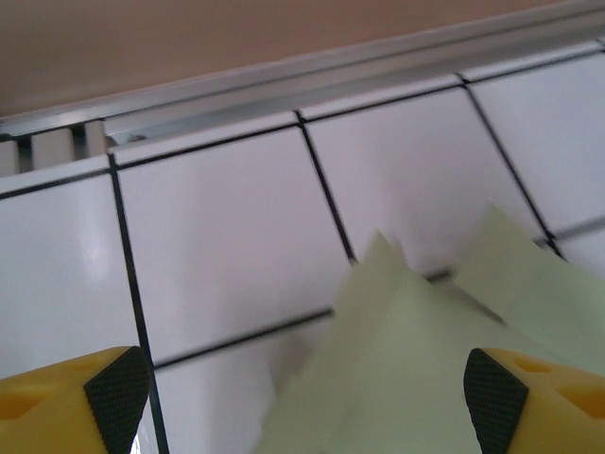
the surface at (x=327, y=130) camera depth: 20.0 centimetres
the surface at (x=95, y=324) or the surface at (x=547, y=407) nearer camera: the surface at (x=547, y=407)
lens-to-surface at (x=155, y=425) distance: 15.0 centimetres
